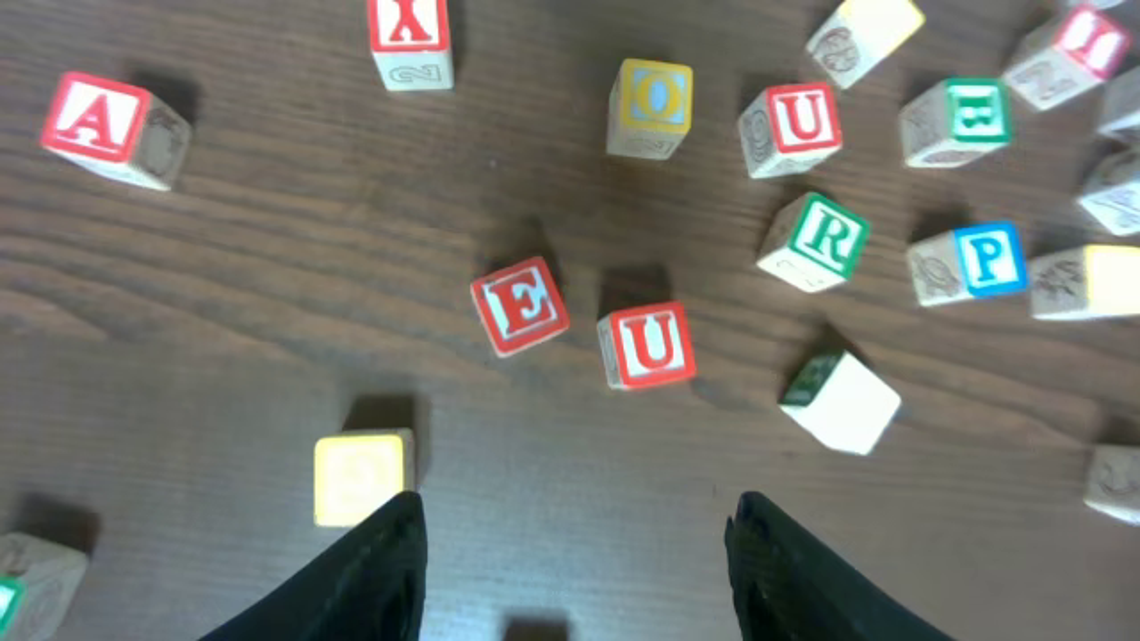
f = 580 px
If we cropped this photo down to only its left half, would the pale block located at (x=841, y=401) still be in it?
1) yes 2) no
2)
Starting at the middle of the photo, does the path to the yellow-faced cube located at (x=366, y=460) head away from or towards the left border?
1) away from 2) towards
2)
If I push the yellow-faced cube located at (x=366, y=460) from its left side, will it move away from the centre or toward the centre of the photo?
1) away from the centre 2) toward the centre
2)
